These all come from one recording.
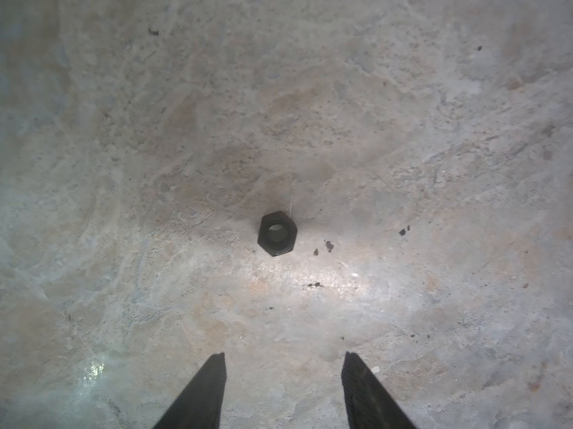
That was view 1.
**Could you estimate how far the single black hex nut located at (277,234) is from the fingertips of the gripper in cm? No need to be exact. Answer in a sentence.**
Right now, the single black hex nut located at (277,234) is 6 centimetres from the gripper tips.

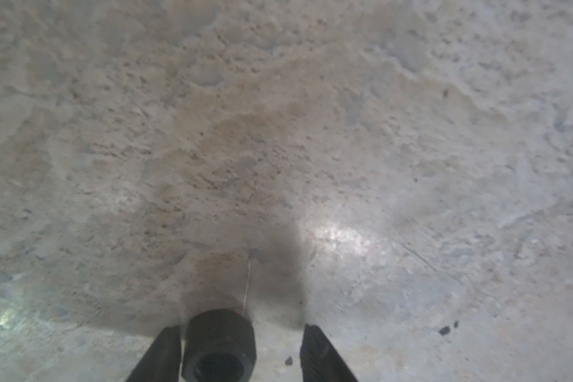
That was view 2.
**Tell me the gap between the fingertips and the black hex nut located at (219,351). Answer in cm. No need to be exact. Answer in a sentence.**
The separation between the fingertips and the black hex nut located at (219,351) measures 1 centimetre.

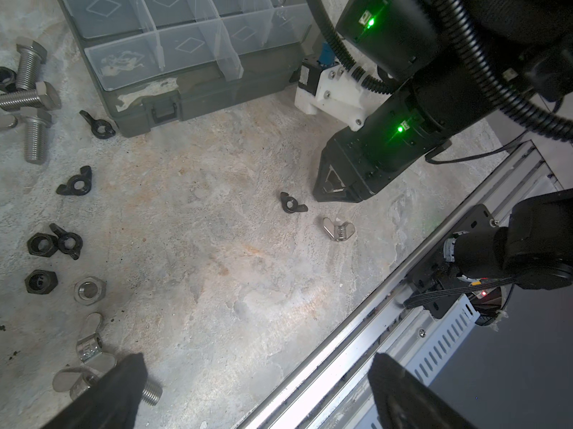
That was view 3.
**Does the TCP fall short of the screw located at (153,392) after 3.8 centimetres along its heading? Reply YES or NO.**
YES

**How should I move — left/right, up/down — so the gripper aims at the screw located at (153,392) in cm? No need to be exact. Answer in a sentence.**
Depth aside, aligning with the screw located at (153,392) needs a move of 10 centimetres left and 16 centimetres down.

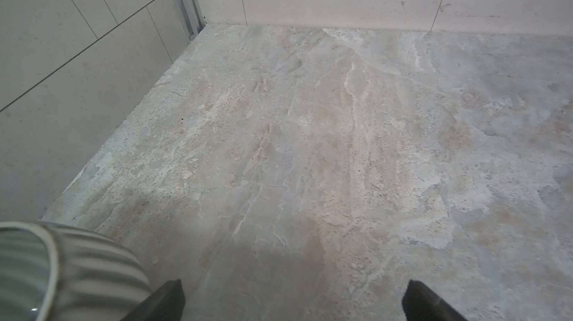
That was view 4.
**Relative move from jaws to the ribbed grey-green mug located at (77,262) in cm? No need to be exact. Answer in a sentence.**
My fingers reach the ribbed grey-green mug located at (77,262) once I move 9 centimetres left, 1 centimetre up and 1 centimetre forward.

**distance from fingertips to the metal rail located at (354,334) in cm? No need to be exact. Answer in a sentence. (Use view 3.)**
The separation between the fingertips and the metal rail located at (354,334) measures 26 centimetres.

